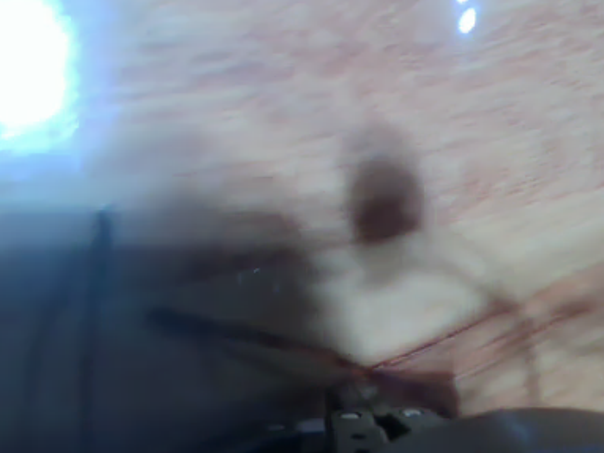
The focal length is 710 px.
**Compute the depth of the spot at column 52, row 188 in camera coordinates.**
about 18.7 centimeters

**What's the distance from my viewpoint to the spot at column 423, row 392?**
about 23.9 centimeters

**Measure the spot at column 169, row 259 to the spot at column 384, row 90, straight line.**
about 8.3 centimeters

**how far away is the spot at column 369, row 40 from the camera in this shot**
about 21.7 centimeters

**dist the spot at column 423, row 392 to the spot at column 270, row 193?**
about 8.5 centimeters

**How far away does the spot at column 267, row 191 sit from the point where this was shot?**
about 21.0 centimeters

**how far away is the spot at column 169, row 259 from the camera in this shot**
about 20.1 centimeters

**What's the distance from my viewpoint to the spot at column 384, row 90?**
about 22.1 centimeters

